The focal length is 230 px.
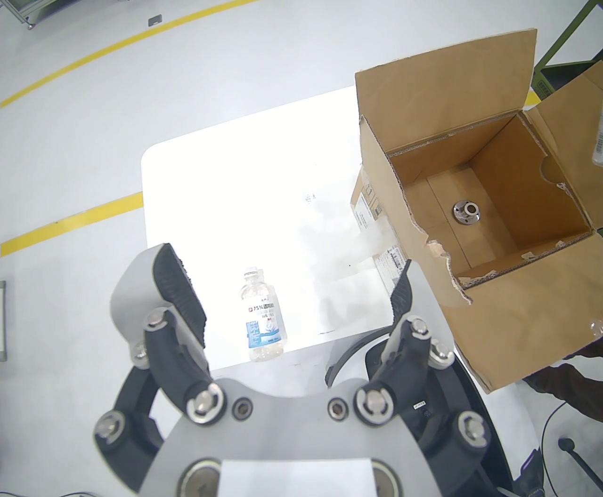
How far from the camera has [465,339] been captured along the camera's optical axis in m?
0.268

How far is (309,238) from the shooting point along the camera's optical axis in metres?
0.502

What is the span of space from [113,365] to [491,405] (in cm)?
81.2

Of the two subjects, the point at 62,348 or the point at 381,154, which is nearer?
the point at 381,154

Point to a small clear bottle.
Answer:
(262,320)

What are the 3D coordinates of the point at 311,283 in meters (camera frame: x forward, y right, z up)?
(0.487, 0.042, -0.072)

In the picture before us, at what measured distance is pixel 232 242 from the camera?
1.699ft

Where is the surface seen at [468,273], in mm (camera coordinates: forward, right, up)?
(417, 336, -44)

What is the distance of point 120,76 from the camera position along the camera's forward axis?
700mm

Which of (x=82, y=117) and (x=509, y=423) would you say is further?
(x=82, y=117)

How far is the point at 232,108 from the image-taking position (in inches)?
23.87

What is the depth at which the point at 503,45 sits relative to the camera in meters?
0.280

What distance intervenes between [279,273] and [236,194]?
21.0cm

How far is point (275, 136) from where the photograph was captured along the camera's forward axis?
55.1 centimetres

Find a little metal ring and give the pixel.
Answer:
(466, 212)

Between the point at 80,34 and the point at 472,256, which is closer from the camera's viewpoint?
the point at 472,256

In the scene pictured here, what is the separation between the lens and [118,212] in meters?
0.579

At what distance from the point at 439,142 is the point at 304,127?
0.310m

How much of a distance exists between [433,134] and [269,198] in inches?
13.09
